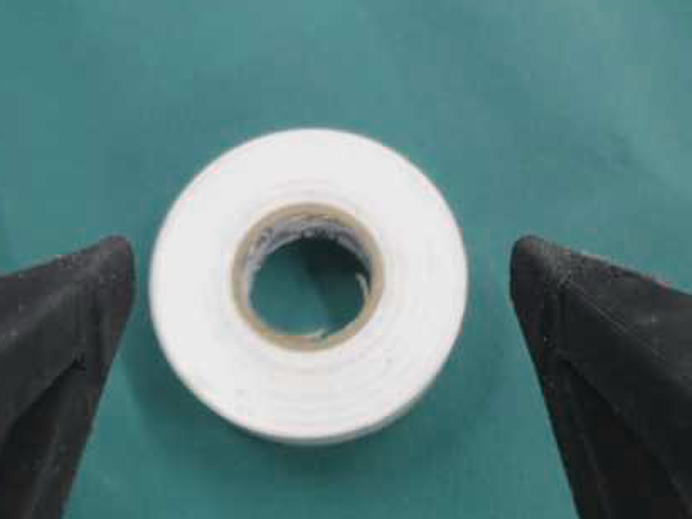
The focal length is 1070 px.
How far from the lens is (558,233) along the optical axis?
275 millimetres

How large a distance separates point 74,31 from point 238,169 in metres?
0.073

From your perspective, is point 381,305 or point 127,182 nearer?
point 381,305

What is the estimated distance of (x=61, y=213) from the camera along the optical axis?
0.916 ft

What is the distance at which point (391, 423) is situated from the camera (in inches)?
10.32

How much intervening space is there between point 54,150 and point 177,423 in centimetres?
8.2

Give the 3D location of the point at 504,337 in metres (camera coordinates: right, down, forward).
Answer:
(0.039, 0.019, 0.268)

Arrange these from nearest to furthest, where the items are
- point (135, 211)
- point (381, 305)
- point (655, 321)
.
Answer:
point (655, 321), point (381, 305), point (135, 211)

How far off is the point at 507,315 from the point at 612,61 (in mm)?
76

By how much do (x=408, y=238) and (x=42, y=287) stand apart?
0.436 ft

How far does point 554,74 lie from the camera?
288mm

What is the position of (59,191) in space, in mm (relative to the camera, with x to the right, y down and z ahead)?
(-76, -18, 281)

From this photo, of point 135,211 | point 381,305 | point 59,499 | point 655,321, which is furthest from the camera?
point 135,211

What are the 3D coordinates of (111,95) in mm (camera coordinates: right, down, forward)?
(-64, -45, 289)

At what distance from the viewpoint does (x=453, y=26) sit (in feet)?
0.962

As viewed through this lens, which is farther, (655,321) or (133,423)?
(133,423)

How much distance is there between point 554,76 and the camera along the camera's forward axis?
0.945 feet

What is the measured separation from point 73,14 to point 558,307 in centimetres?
20.3

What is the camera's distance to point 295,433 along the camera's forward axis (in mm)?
244

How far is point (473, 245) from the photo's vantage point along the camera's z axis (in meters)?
0.275

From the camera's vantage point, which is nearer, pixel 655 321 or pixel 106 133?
pixel 655 321

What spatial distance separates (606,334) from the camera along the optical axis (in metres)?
0.121

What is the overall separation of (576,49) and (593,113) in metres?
0.019
